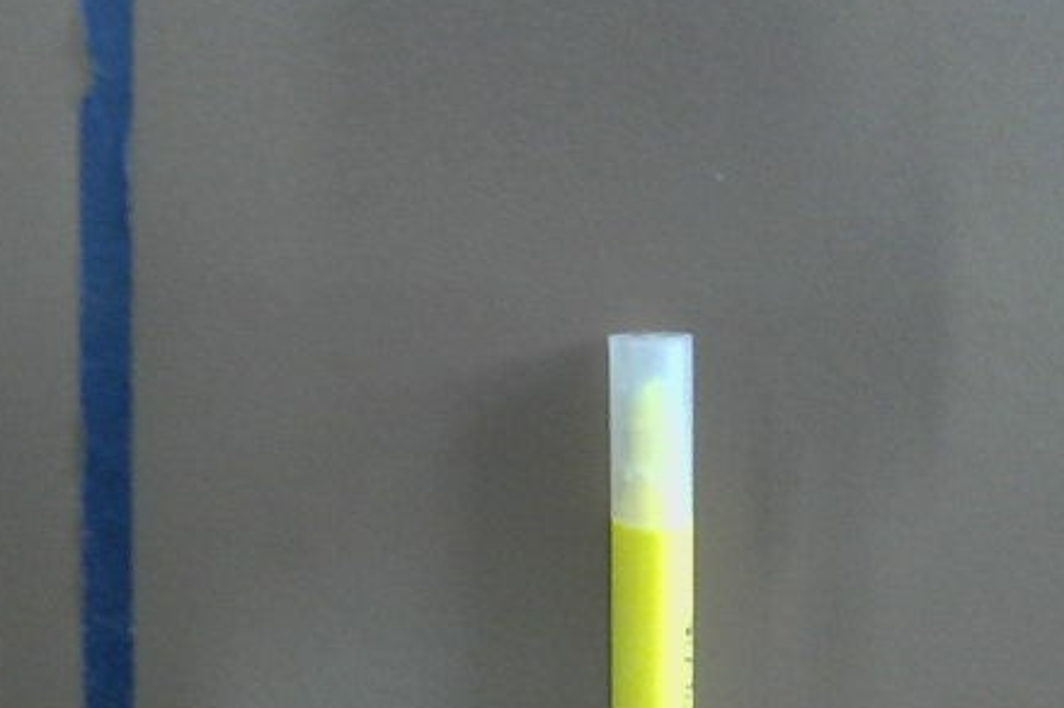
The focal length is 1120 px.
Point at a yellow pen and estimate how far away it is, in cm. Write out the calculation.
Position in the image: (650, 544)
Opposite edges: (611, 644), (691, 644)
Size in the image = 691 - 611 = 80 px
True size ~ 1.5 cm
Distance from the camera = focal length * true size / size in the image = 1120 * 1.5 / 80 = 21.0 cm
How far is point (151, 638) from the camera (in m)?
0.221
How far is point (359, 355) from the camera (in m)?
0.216
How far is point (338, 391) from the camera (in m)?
0.217
